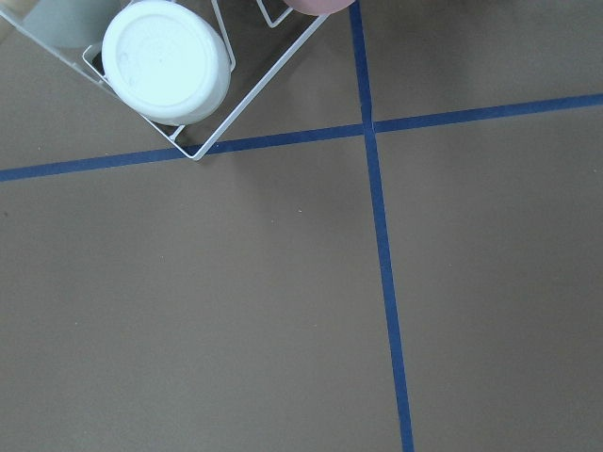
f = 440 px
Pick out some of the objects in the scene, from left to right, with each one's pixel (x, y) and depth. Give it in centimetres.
white plastic cup: [168, 64]; 22.1 cm
white wire dish rack: [260, 37]; 37.4 cm

